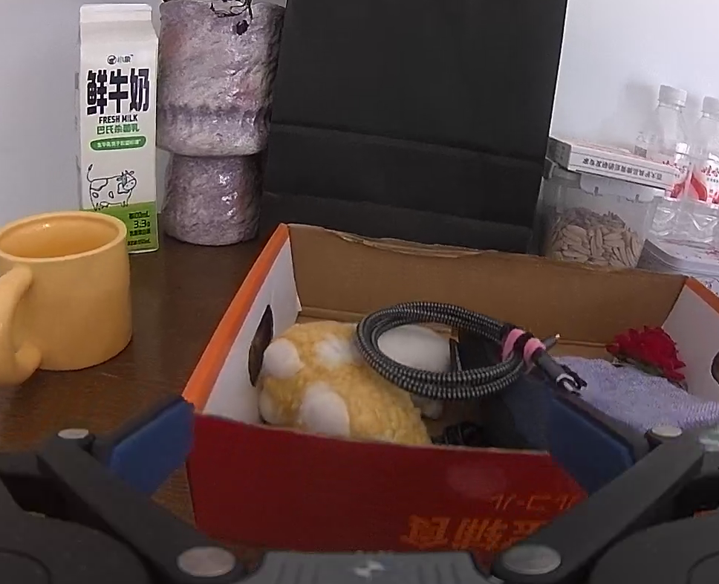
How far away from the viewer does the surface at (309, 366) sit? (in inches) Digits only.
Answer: 10.2
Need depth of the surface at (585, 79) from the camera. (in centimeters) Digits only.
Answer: 54.4
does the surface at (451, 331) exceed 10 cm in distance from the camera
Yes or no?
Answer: Yes.
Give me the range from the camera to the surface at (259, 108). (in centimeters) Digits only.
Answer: 49.2
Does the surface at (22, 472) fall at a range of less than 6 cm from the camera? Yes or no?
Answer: No.
